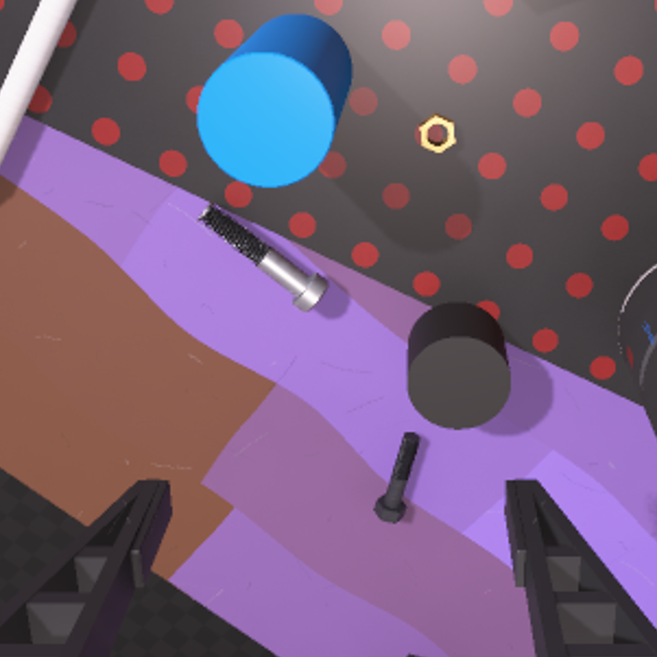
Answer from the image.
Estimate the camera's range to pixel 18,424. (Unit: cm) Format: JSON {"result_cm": 35.5}
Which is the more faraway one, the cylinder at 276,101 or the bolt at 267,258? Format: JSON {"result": "bolt"}
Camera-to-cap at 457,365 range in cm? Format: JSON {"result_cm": 30.0}
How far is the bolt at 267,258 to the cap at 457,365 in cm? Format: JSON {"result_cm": 6.6}
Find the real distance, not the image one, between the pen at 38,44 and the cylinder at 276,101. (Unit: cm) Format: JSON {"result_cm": 9.5}
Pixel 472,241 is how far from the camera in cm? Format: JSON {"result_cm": 31.1}
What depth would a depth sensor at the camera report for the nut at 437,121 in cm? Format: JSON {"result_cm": 29.1}
